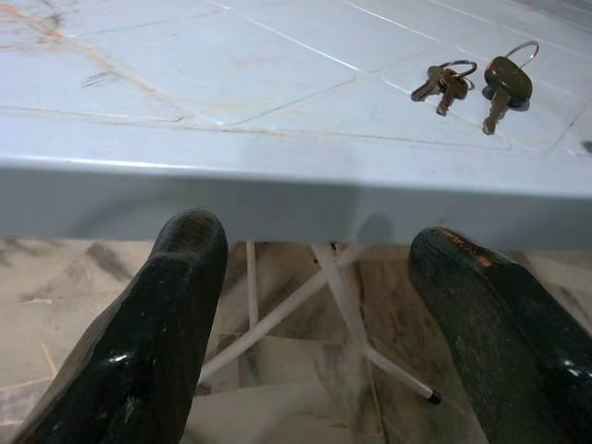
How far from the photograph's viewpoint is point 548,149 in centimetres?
19.8

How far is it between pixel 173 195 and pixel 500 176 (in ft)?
0.475

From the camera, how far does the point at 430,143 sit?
181 mm

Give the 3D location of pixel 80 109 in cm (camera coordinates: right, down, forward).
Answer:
(-9.0, -4.6, 15.5)

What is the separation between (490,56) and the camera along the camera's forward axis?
272 mm

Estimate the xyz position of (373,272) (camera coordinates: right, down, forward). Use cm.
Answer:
(19.7, 13.8, 99.2)

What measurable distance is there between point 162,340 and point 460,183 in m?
0.144

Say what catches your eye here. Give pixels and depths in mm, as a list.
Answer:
- keys [452, 84]: 220 mm

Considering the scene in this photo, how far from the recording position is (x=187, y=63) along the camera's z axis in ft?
0.637

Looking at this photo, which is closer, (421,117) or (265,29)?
(421,117)

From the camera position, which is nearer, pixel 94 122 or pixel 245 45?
pixel 94 122

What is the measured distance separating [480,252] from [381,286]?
0.920 meters

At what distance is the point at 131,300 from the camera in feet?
0.205

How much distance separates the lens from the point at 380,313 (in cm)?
92.4

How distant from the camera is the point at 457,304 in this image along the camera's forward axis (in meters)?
0.081

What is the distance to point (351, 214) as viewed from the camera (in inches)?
6.43

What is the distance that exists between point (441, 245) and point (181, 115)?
0.124 metres
